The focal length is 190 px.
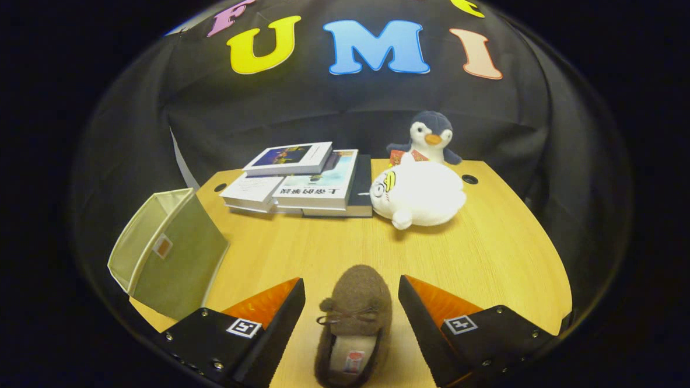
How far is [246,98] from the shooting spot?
2.064ft

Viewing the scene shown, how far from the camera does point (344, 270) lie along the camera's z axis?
0.308 meters

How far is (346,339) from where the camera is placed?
7.04 inches

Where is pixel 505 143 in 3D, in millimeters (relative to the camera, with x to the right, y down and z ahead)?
(653, -257, 554)

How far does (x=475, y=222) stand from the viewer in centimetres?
36.1

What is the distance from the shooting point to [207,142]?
0.743 m

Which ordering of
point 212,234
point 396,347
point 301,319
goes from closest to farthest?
1. point 396,347
2. point 301,319
3. point 212,234

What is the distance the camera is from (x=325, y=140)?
739 millimetres

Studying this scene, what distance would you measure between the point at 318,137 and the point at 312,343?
742 millimetres

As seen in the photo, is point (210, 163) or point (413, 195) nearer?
point (413, 195)

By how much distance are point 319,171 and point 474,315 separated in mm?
452

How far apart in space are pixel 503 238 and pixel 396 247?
254 mm

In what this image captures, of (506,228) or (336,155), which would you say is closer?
(506,228)

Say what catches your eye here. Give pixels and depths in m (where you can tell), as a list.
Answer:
- brown shoe [353,328]: 0.172 m
- wooden counter [486,251]: 0.289 m
- olive storage box [168,254]

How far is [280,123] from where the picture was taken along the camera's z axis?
702 mm

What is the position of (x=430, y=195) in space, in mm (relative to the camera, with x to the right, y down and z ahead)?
(159, 1, 331)

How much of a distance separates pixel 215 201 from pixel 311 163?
1.283 feet

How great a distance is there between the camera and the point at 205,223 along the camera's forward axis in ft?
1.019
